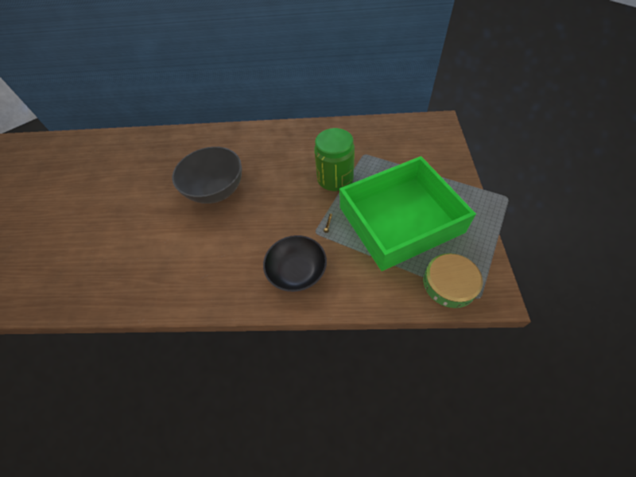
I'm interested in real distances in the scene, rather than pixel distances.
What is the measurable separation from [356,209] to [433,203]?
6.72 inches

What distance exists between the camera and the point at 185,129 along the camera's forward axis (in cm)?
81.4

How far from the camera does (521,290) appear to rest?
1.360 m

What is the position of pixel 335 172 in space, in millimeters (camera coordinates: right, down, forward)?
(32, -125, 618)

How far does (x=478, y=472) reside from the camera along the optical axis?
3.406 ft

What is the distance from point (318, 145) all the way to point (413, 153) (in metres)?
0.241

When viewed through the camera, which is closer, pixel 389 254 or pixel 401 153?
pixel 389 254

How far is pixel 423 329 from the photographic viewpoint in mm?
1298

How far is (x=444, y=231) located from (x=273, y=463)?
1.003 meters

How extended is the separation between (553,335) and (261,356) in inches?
44.57

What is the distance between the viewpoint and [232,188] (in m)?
0.635

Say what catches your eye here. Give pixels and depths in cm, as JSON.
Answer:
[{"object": "bowl", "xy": [208, 175], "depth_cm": 70.8}, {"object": "jar", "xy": [335, 158], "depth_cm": 59.5}, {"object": "can", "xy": [452, 281], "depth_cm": 50.6}]

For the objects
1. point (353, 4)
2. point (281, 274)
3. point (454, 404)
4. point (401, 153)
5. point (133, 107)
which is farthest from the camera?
point (454, 404)

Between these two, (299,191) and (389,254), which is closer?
(389,254)

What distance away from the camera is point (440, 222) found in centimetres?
60.6

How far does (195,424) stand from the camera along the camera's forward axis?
1.166 meters

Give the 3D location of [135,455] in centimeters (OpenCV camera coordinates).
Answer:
(-63.1, 75.1, 112.4)

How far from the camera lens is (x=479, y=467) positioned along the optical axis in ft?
3.431
